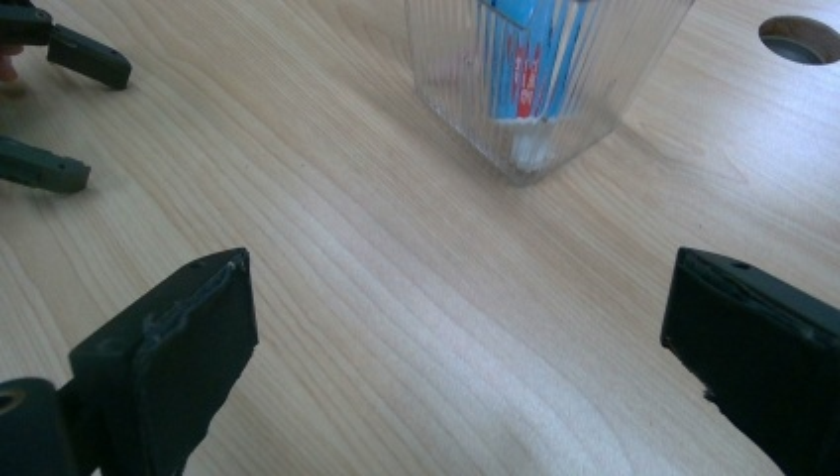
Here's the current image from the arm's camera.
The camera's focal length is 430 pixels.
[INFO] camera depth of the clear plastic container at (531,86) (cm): 17
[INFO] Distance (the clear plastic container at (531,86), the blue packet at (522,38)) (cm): 2
